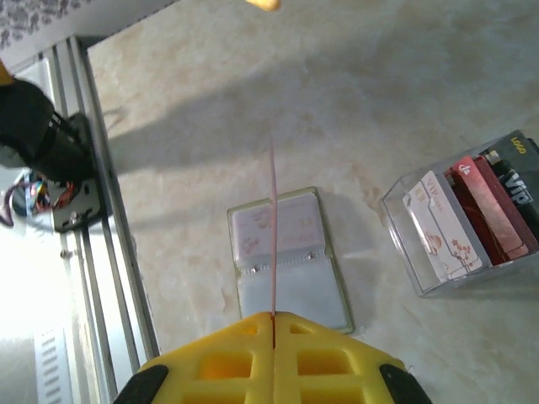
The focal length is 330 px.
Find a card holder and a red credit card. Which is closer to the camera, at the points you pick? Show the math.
Card holder: pixel (312, 294), depth ≈ 32.8 cm
Red credit card: pixel (480, 187), depth ≈ 27.5 cm
Depths: 27.5 < 32.8
Closer to the camera: red credit card
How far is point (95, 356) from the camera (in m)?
0.355
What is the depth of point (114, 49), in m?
0.572
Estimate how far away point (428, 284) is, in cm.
30.8
